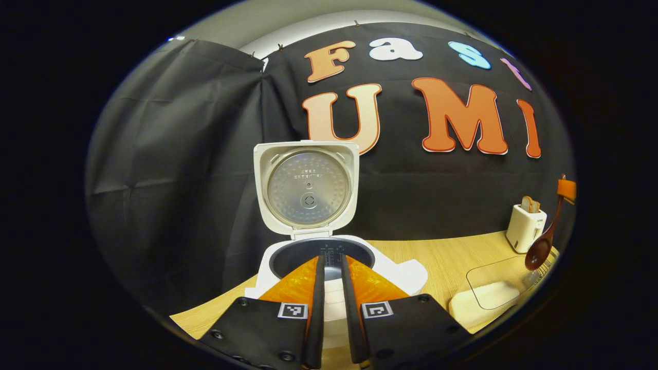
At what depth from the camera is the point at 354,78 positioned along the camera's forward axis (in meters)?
0.518

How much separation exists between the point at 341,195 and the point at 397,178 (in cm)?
24.5

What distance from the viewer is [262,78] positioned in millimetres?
795

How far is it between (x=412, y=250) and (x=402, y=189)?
26.9 centimetres

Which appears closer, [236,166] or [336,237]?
[336,237]

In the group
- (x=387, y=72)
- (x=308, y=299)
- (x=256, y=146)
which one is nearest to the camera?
(x=308, y=299)

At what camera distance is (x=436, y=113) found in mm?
398

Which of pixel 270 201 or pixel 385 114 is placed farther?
pixel 385 114

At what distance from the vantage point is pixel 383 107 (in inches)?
19.12

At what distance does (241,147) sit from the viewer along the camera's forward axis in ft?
2.237

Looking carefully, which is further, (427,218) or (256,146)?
(427,218)

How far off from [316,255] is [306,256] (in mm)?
29

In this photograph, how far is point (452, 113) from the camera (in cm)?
36.7

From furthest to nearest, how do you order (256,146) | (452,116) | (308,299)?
(452,116), (256,146), (308,299)

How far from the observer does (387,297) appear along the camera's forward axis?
0.076 metres

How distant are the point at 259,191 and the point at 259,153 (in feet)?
0.311

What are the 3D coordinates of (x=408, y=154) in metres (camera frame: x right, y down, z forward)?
(0.267, -0.123, 0.488)

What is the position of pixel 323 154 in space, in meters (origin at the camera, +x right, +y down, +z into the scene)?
(-0.010, -0.085, 0.362)

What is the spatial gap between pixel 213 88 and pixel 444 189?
1.112m

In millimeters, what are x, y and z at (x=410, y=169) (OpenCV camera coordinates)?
(277, -70, 498)

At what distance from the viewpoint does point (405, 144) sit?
0.483 metres

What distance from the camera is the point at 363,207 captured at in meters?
0.616

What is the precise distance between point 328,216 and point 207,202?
496mm
